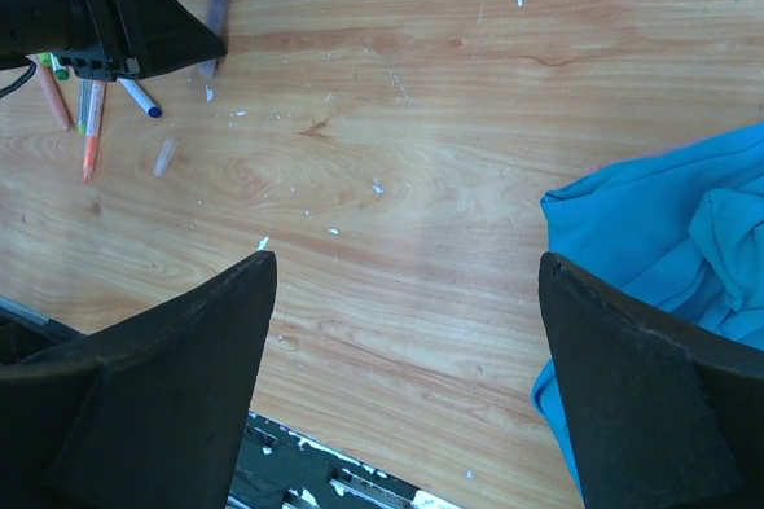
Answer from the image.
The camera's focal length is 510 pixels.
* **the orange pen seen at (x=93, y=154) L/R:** left
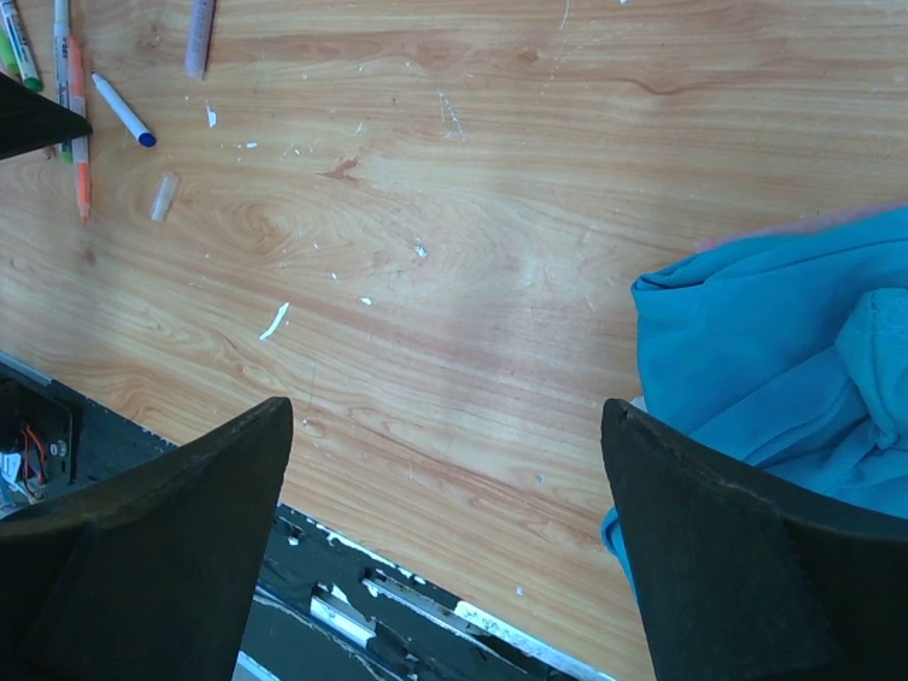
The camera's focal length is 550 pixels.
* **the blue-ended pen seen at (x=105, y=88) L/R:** left
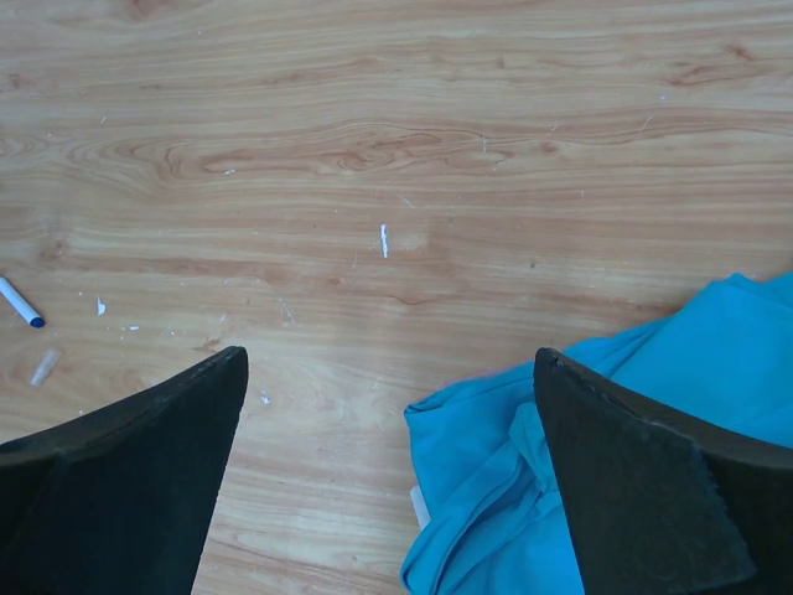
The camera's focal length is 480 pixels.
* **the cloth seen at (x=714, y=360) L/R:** right
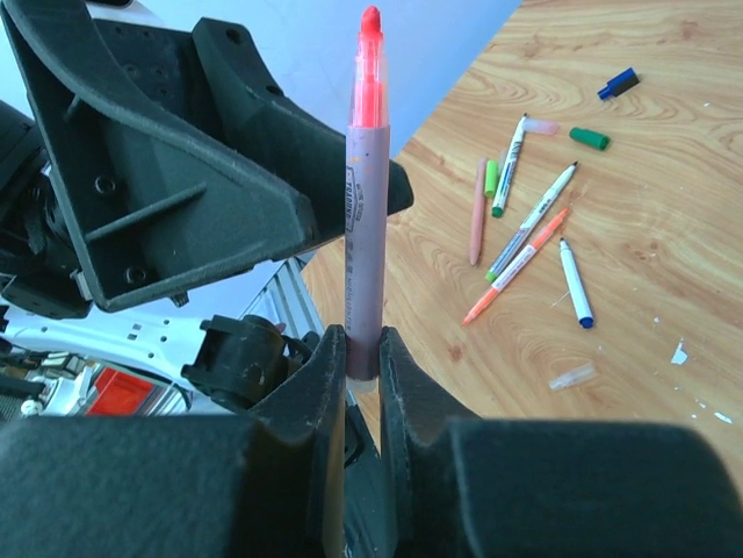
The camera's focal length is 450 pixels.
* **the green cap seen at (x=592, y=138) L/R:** right
